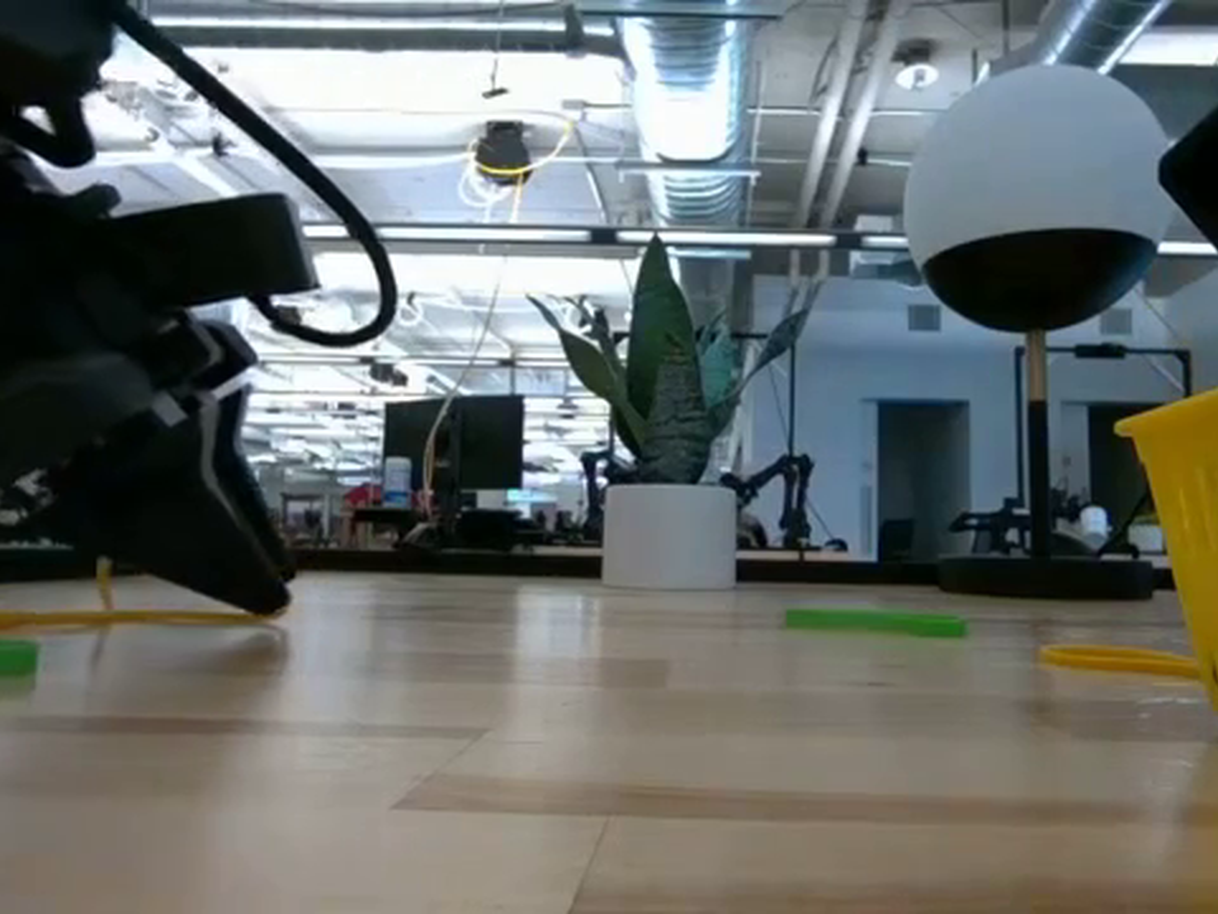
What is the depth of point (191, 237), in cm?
25.4
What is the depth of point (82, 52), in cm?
20.4
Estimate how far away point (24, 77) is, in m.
0.202
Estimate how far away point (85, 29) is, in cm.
19.7
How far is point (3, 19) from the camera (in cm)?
18.3
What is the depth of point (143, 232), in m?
0.250
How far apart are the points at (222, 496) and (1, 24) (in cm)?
14.0
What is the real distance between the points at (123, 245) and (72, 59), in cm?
5.9
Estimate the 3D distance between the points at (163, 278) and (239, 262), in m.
0.021
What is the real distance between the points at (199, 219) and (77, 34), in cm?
6.4
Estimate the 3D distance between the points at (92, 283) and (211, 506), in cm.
7.4
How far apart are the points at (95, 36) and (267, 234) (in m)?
0.069
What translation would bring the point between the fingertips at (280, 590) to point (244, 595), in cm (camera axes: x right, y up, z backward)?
-0.1, 0.2, 2.2
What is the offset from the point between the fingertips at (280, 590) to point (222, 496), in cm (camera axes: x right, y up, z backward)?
-0.1, 3.6, 3.5
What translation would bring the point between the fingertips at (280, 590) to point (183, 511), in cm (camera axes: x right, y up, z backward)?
-1.0, 3.2, 4.0
